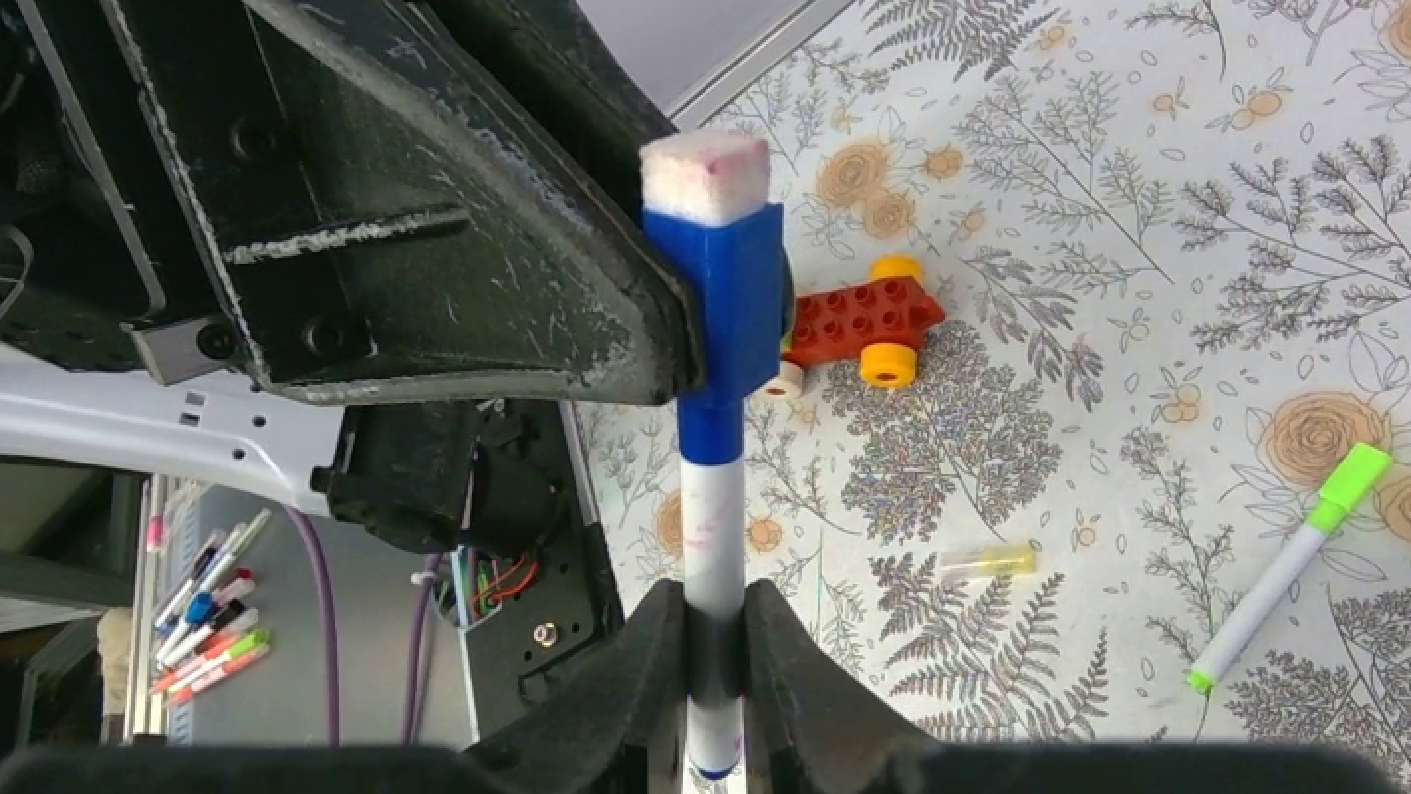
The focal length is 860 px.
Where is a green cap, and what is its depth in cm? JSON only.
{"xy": [1364, 465], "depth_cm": 30.4}
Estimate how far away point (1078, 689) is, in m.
0.348
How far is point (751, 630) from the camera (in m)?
0.124
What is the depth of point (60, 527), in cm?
233.1
